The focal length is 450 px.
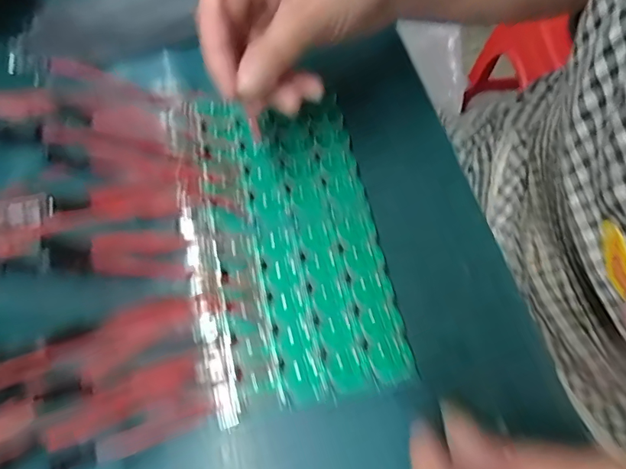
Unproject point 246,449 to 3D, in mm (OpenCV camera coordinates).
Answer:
(-32, 104, 220)

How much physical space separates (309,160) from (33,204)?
145 mm

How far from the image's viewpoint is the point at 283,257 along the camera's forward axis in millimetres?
255

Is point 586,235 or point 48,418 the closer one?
point 48,418

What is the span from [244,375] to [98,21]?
27.6 cm

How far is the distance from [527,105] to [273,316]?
29.3cm

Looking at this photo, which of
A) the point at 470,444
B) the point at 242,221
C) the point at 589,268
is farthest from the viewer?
the point at 242,221

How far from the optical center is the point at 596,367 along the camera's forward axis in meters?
0.265

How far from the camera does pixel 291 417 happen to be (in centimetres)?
22.1

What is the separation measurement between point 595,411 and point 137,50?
399mm

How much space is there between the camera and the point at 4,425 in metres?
0.169

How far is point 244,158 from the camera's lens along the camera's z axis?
284 millimetres

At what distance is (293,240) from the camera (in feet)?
0.847

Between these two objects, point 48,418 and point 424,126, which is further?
point 424,126

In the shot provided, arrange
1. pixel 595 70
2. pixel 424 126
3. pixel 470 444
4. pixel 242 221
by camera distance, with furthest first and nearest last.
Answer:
1. pixel 424 126
2. pixel 242 221
3. pixel 595 70
4. pixel 470 444

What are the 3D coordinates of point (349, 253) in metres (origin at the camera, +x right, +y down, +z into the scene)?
(0.021, 0.011, 0.252)

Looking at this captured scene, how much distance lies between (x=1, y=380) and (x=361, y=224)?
17.6 centimetres

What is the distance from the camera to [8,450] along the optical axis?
16.8 cm

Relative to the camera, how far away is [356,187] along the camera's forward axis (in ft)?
0.885

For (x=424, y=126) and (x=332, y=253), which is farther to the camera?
(x=424, y=126)

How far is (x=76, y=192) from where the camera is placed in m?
0.230

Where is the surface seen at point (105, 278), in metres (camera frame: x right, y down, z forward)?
(-0.093, 0.020, 0.212)
